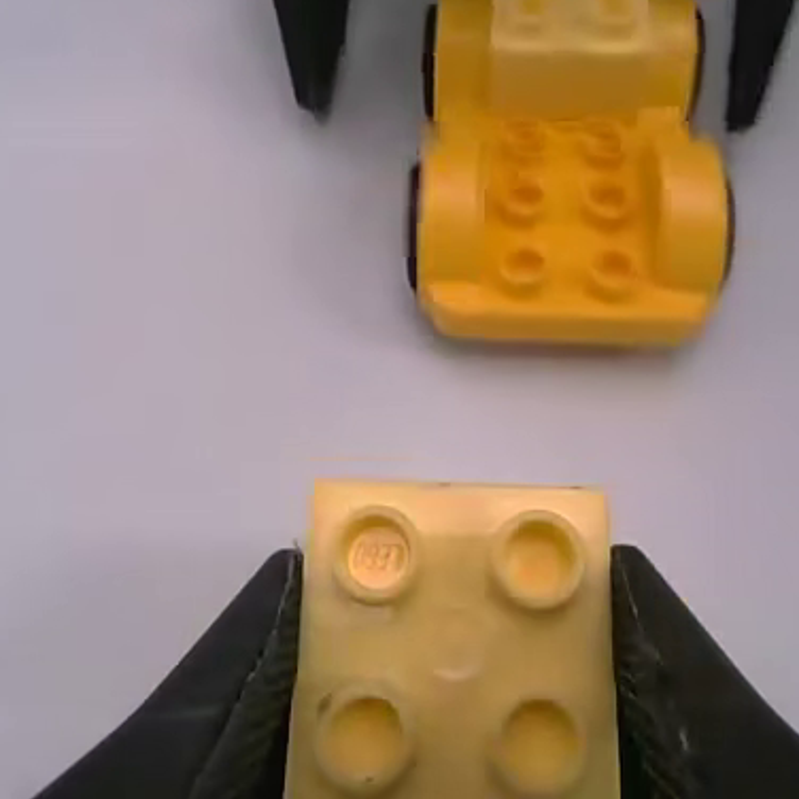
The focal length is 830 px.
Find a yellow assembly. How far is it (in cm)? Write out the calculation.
Position in the image: (570, 222)
Edges: (426, 142), (712, 142)
Size in the image = 712 - 426 = 286 px
True size ≈ 5.4 cm
Distance = focal length * true size / size in the image = 830 * 5.4 / 286 = 15.7 cm
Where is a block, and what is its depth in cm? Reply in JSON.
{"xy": [455, 672], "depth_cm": 8.2}
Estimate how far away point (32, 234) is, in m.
0.185
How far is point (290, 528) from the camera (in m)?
0.148
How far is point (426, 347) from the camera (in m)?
0.167
